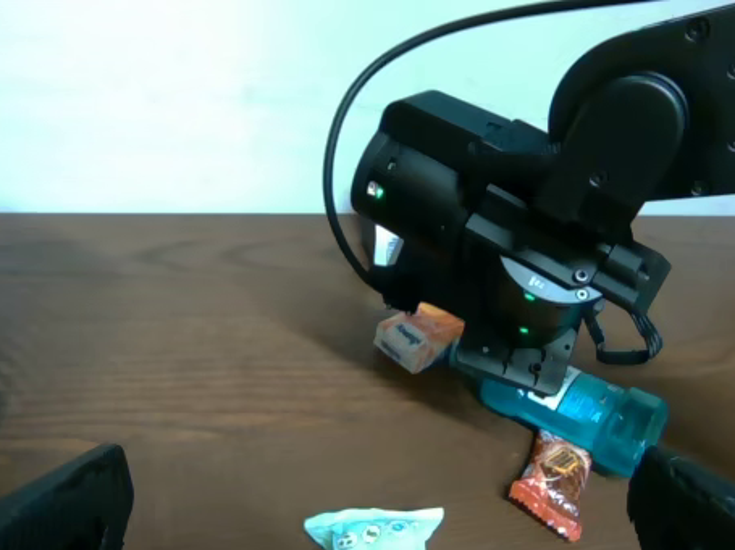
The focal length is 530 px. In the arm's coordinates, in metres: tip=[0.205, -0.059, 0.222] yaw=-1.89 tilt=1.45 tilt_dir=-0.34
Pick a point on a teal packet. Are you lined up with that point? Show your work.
Teal packet: pixel (370, 539)
Spot straight below the gripper: below the image
Gap right in the image ≈ 0.029 m
Gap up in the image ≈ 0.114 m
Image right, in the arm's axes = (cos(yaw), sin(yaw)) = (cos(-1.89), sin(-1.89)) = (-0.314, -0.949)
Image up, in the arm's axes = (-sin(yaw), cos(yaw)) = (0.949, -0.314)
Move = gap right × image right + gap up × image up = 0.029 × (-0.314, -0.949) + 0.114 × (0.949, -0.314) = (0.099, -0.063) m
Goal = tip + move = (0.205, -0.059) + (0.099, -0.063) = (0.304, -0.122) m
Length of the move = √(0.099² + (-0.063)²) = 0.117 m
Lined up (within 0.02 m)? 0.117 ≥ 0.02, so no
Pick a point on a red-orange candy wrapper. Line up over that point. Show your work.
Red-orange candy wrapper: pixel (546, 489)
Spot straight below the gripper: below the image
Gap right in the image ≈ 0.153 m
Gap up in the image ≈ 0.168 m
Image right, in the arm's axes = (cos(yaw), sin(yaw)) = (cos(-1.89), sin(-1.89)) = (-0.314, -0.949)
Image up, in the arm's axes = (-sin(yaw), cos(yaw)) = (0.949, -0.314)
Move = gap right × image right + gap up × image up = 0.153 × (-0.314, -0.949) + 0.168 × (0.949, -0.314) = (0.111, -0.198) m
Goal = tip + move = (0.205, -0.059) + (0.111, -0.198) = (0.316, -0.257) m
Length of the move = √(0.111² + (-0.198)²) = 0.227 m
Lined up to begin with (within 0.02 m)? 0.227 ≥ 0.02, so no
